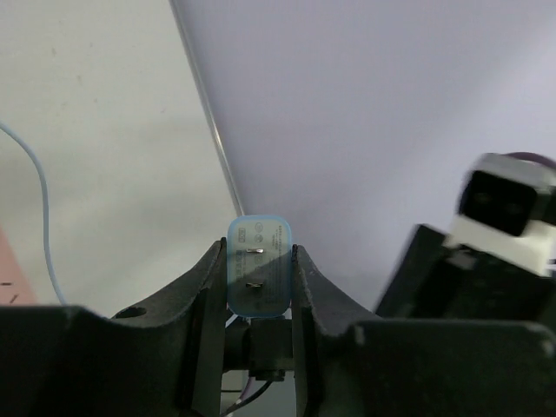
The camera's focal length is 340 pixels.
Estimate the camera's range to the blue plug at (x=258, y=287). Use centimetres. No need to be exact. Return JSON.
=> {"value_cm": 13}
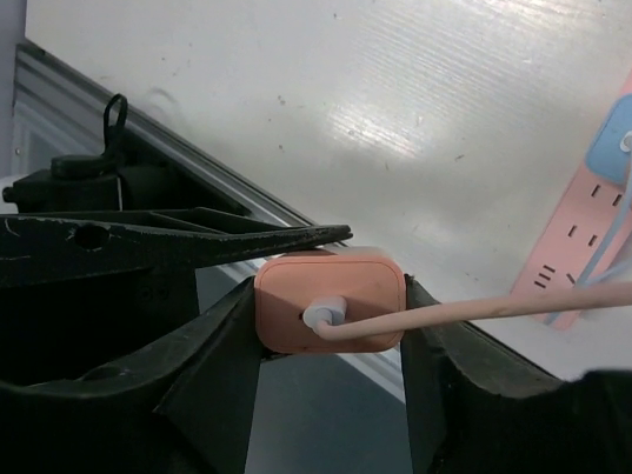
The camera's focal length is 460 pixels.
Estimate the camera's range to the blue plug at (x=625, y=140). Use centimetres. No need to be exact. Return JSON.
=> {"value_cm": 21}
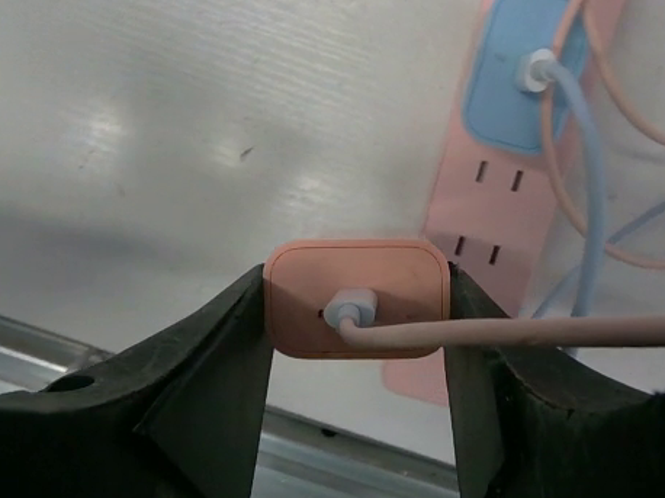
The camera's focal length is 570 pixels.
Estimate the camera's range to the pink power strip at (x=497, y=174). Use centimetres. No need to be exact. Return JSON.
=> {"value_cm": 19}
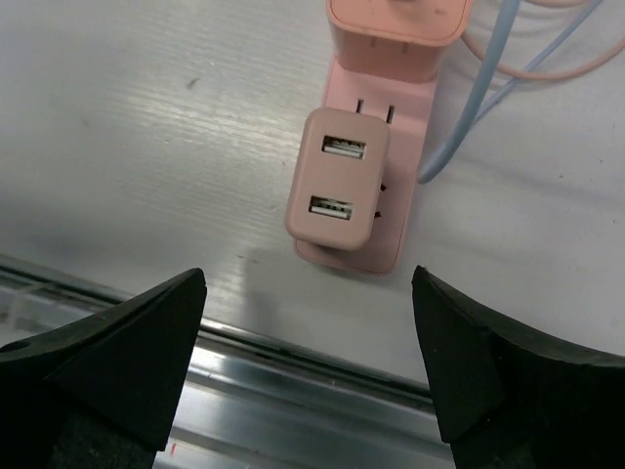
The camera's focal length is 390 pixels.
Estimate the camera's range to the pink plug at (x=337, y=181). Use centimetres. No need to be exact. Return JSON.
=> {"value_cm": 11}
